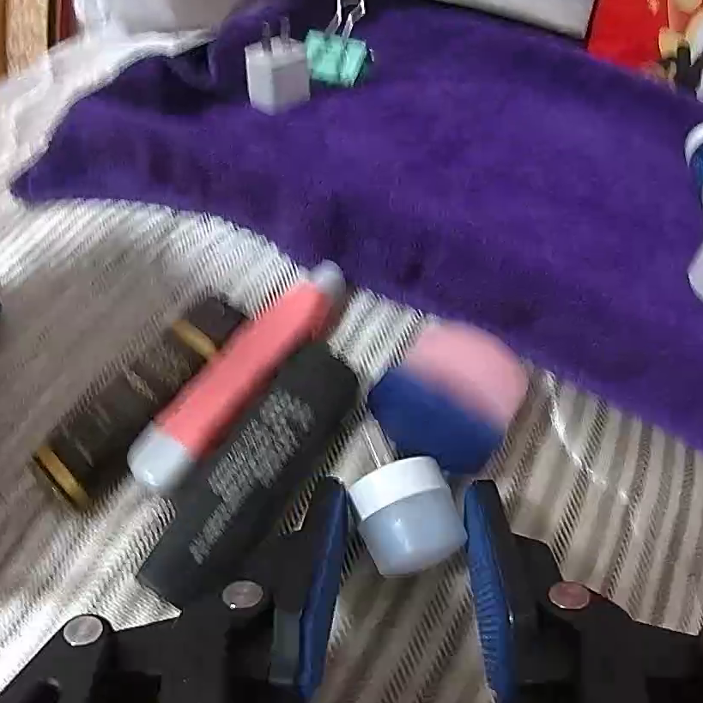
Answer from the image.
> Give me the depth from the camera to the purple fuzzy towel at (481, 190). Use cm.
20.9 centimetres
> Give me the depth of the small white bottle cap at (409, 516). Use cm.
10.9 centimetres
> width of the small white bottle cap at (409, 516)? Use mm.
22 millimetres
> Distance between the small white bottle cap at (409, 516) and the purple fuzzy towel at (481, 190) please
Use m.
0.148 metres
